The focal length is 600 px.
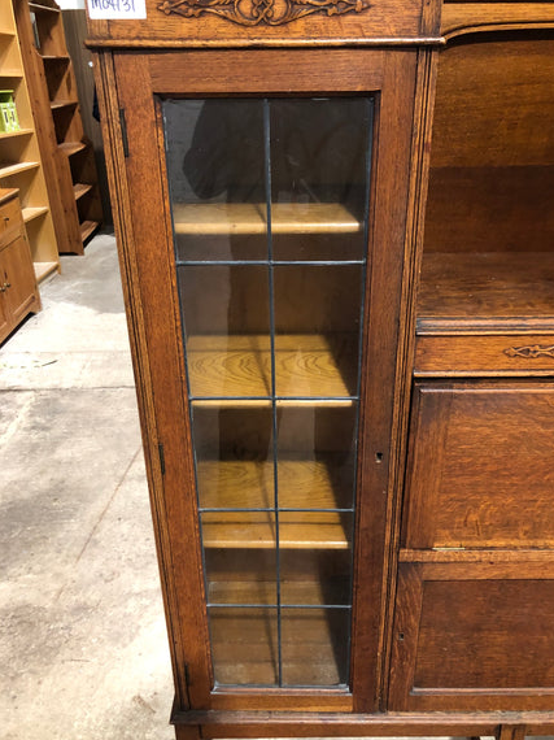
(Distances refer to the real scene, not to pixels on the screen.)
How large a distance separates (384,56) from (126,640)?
1.73m

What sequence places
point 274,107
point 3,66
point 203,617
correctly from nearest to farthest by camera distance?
point 274,107, point 203,617, point 3,66

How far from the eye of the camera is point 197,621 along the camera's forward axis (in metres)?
1.25

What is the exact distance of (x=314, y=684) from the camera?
133 cm

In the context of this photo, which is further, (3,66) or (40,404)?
(3,66)

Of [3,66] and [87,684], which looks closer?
[87,684]

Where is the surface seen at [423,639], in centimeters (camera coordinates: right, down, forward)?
(31, 57, 126)

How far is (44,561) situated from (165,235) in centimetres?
163

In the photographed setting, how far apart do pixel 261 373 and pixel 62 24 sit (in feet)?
18.3

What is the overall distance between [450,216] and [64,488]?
191cm

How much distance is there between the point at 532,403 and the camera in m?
1.05

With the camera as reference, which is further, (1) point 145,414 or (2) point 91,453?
(2) point 91,453

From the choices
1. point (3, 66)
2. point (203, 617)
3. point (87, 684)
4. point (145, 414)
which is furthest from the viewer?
point (3, 66)

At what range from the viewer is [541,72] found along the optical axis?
3.92 feet

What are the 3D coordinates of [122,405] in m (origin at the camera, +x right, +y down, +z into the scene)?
(-0.79, 0.18, 3.06)

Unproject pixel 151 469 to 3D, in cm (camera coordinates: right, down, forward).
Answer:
(-23, 18, 110)

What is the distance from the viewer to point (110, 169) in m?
0.89

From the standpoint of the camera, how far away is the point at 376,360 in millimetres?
1016

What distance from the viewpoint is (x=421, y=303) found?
111 cm

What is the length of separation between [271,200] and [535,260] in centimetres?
69

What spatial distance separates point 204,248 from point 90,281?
4049 millimetres

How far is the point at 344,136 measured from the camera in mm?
906

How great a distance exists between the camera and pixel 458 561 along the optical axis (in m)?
1.18
